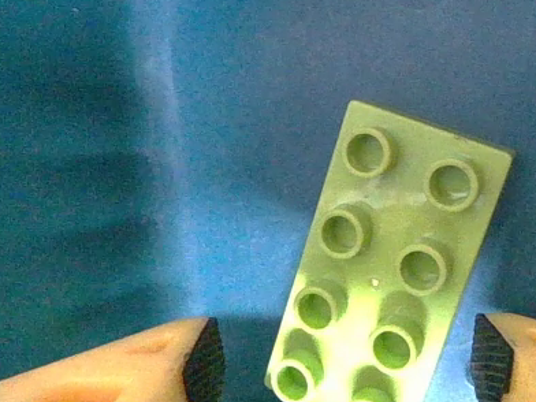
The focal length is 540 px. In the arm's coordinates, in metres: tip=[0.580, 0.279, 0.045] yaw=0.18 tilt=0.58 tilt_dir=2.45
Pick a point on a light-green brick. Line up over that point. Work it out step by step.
Light-green brick: pixel (394, 289)
Spot straight below the gripper: (367, 322)
Error right in the picture ≈ 0.005 m
Error up in the picture ≈ 0.007 m
Picture right, in the arm's axes = (cos(yaw), sin(yaw)) = (cos(0.18), sin(0.18)) = (0.984, 0.179)
Picture up, in the arm's axes = (-sin(yaw), cos(yaw)) = (-0.179, 0.984)
Move = error right · picture right + error up · picture up = 0.005 · (0.984, 0.179) + 0.007 · (-0.179, 0.984) = (0.004, 0.008) m
Target = tip + move = (0.580, 0.279) + (0.004, 0.008) = (0.584, 0.287) m
Length of the move = √(0.004² + 0.008²) = 0.009 m
Lined up to begin with (within 0.02 m)? 0.009 < 0.02, so yes
